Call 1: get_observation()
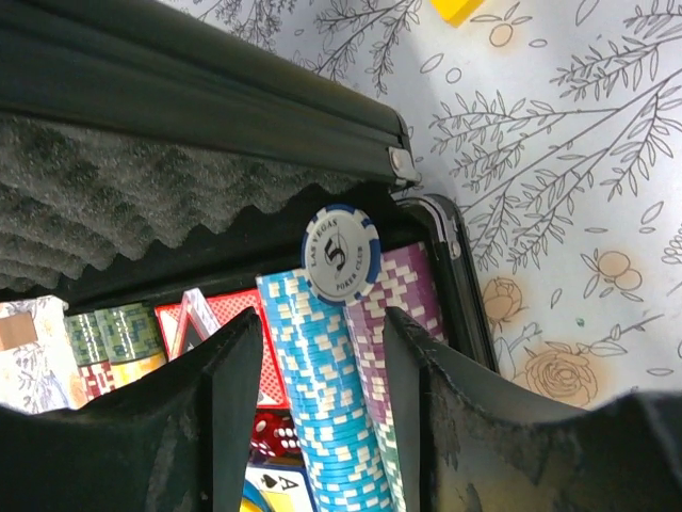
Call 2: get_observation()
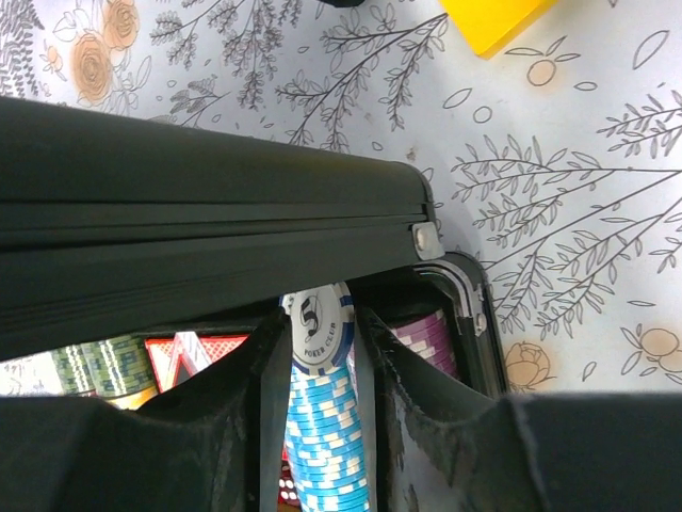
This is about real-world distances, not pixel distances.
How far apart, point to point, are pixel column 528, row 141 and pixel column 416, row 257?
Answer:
0.071m
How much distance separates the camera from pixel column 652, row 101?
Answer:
0.142m
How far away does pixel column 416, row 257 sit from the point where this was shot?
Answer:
0.124m
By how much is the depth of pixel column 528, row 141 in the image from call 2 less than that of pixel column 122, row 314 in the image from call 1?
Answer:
0.117m
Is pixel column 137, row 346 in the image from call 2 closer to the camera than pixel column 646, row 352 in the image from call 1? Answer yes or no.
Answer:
no
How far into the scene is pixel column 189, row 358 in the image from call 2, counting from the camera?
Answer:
0.230m
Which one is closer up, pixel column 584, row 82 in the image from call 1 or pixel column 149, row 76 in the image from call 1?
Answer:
pixel column 149, row 76 in the image from call 1
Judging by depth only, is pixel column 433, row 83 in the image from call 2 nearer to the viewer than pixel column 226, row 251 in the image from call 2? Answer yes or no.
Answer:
no
